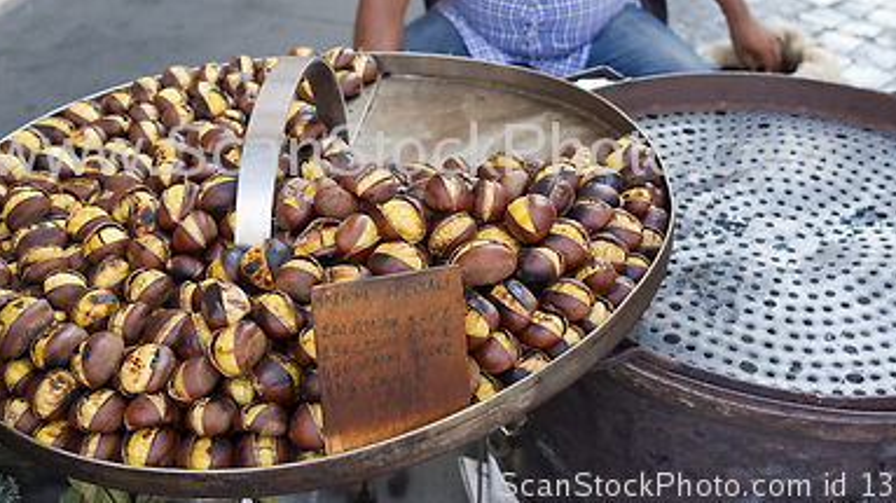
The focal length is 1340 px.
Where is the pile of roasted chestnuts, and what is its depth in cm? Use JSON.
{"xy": [237, 324], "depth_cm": 101.8}
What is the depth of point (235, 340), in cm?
100.3
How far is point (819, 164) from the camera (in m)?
1.403
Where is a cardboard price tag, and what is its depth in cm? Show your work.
Position in the image: (389, 354)
Opposite edges: (338, 452), (438, 267)
Size in pixels = √((438 - 338)² + (452 - 267)²) = 210 px
Actual size ≈ 15.8 cm
Depth = focal length × actual size / size in pixels = 1340 × 15.8 / 210 = 100.8 cm
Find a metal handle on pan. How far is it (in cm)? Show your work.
Position in the image: (272, 134)
Opposite edges: (237, 244), (316, 57)
Size in pixels = √((316 - 237)² + (244 - 57)²) = 203 px
Actual size ≈ 16.1 cm
Depth = focal length × actual size / size in pixels = 1340 × 16.1 / 203 = 106.3 cm
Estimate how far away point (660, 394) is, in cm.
115.6
